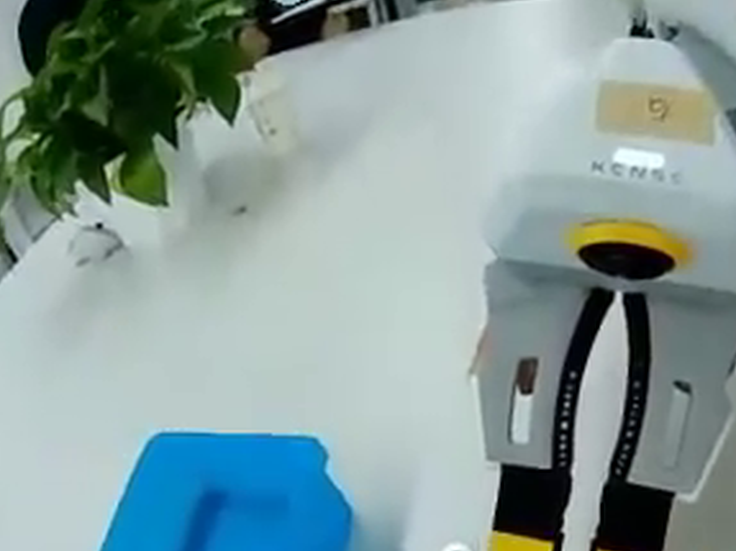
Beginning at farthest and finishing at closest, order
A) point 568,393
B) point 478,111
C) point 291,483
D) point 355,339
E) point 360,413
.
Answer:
point 478,111, point 355,339, point 360,413, point 291,483, point 568,393

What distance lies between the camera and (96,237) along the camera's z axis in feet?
2.337

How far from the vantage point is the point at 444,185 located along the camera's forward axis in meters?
0.513

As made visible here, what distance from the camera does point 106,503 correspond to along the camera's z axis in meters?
0.333

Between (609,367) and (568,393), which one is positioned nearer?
(568,393)

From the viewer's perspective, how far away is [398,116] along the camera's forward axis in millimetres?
739

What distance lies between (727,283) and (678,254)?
25mm

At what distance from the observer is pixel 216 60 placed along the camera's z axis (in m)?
0.559

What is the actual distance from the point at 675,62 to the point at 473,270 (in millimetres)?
293

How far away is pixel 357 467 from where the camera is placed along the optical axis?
28.2cm

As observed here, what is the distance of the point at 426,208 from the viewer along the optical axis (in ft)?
1.595

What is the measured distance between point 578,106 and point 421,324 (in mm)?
264

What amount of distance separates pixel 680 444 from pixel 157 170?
55.1 cm

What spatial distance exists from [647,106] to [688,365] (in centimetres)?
8.1

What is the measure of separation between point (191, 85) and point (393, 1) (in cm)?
135.3

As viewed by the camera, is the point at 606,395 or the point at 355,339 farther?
the point at 355,339

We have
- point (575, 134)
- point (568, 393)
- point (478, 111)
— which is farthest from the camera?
point (478, 111)

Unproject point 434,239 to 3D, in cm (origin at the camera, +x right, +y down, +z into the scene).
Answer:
(5.3, -2.9, 43.8)

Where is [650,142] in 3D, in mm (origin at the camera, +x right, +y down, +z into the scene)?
(54, -29, 95)

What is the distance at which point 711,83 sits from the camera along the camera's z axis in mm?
96

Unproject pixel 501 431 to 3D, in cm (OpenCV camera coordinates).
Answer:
(4.0, 4.7, 15.6)

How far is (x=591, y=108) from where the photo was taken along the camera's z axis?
102 millimetres

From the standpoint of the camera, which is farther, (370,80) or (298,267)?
(370,80)
